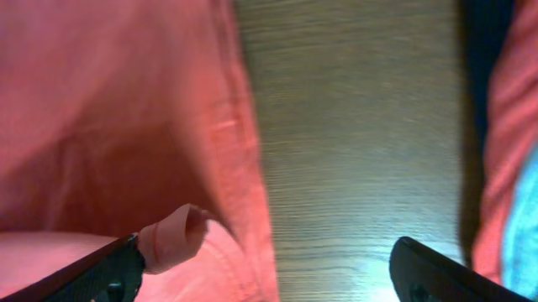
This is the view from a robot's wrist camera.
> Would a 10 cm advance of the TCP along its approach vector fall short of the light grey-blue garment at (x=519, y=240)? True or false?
false
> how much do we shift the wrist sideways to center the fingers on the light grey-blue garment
16.2 cm to the right
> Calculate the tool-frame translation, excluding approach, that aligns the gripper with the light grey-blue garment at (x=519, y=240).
16.2 cm to the right and 5.3 cm down
